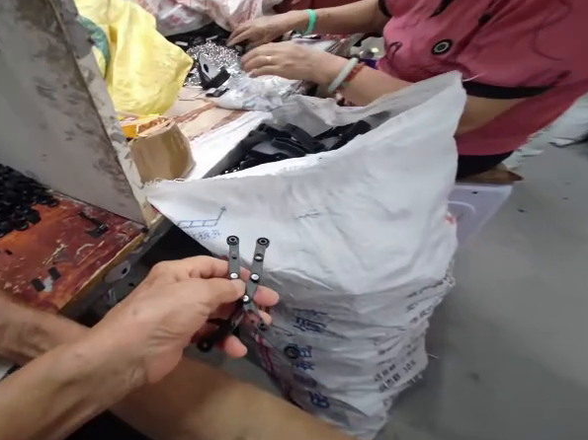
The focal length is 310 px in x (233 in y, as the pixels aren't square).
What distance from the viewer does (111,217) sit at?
0.324 m

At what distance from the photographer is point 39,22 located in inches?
4.52

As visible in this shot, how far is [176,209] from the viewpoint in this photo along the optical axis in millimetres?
355

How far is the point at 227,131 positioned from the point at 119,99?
0.642 ft

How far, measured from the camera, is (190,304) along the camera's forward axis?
0.174 metres

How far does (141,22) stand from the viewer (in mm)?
510

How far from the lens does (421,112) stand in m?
0.350

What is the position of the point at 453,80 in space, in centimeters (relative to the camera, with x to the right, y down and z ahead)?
(14.8, -18.3, 36.3)

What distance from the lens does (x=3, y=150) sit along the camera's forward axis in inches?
11.41

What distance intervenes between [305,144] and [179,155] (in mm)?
182

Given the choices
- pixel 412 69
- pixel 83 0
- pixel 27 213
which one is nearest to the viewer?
pixel 27 213

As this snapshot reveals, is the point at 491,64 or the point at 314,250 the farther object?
the point at 491,64

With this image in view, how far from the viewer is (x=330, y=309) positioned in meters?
0.466

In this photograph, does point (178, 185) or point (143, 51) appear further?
point (143, 51)

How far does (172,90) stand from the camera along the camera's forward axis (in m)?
0.464

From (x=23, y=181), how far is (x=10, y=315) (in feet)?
0.848

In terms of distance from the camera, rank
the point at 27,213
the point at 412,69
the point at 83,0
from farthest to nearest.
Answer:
the point at 412,69 > the point at 83,0 > the point at 27,213

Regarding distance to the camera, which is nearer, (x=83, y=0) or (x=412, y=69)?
(x=83, y=0)

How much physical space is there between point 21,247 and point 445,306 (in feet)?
3.830

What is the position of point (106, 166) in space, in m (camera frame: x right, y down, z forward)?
(-0.156, -0.059, 0.229)

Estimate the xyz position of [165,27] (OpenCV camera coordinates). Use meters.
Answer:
(-0.283, -0.620, 0.630)

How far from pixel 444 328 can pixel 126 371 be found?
3.584ft

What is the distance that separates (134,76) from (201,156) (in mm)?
231
